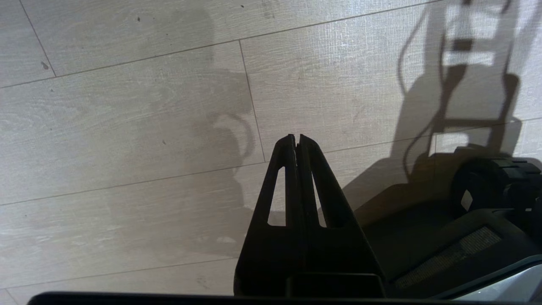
[request] Give the depth of pixel [194, 38] relative to the camera.
A) 0.86 m B) 0.18 m C) 0.08 m D) 0.40 m
[reply] D)
[request] Give the depth of pixel [379, 138] relative to the camera.
A) 0.17 m B) 0.10 m C) 0.28 m D) 0.45 m
[reply] D)
[request] Give the depth of pixel [198, 133] relative to the camera.
A) 0.26 m B) 0.45 m C) 0.78 m
[reply] B)
